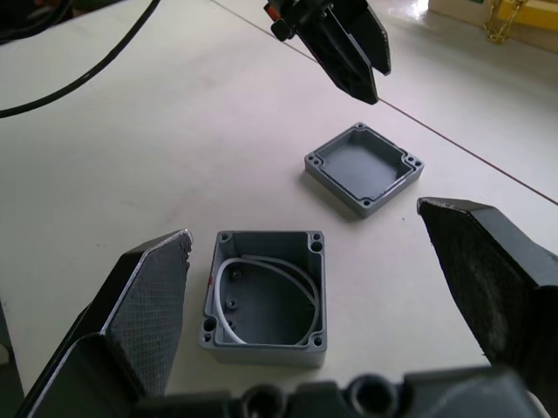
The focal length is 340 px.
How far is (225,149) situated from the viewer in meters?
0.34

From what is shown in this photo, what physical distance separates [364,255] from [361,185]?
62 mm

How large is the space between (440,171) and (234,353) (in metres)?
0.23

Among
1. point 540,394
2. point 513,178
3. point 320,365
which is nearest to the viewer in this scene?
point 540,394

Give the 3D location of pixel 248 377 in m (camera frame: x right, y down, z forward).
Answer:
(-0.018, 0.103, 0.204)

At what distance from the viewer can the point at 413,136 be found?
0.33 metres

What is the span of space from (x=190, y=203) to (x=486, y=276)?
0.25m

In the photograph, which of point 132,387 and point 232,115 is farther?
point 232,115

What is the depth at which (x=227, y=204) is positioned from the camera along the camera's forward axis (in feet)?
0.96

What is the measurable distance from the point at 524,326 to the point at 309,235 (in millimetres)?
158

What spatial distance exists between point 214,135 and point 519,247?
0.32 metres

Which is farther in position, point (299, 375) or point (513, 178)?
point (513, 178)

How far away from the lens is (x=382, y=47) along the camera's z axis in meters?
0.25

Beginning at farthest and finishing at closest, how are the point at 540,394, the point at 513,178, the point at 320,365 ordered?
1. the point at 513,178
2. the point at 320,365
3. the point at 540,394

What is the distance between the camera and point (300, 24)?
0.670ft

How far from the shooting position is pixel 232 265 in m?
0.23

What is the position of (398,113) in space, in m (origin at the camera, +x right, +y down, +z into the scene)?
(0.124, -0.096, 0.349)

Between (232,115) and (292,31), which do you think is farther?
(232,115)

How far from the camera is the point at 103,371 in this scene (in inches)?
2.41

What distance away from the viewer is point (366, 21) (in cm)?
23.3

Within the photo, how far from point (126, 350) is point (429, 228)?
8.3 cm

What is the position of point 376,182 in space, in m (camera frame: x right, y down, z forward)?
(0.083, -0.021, 0.290)

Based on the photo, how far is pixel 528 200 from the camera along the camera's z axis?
27.8cm
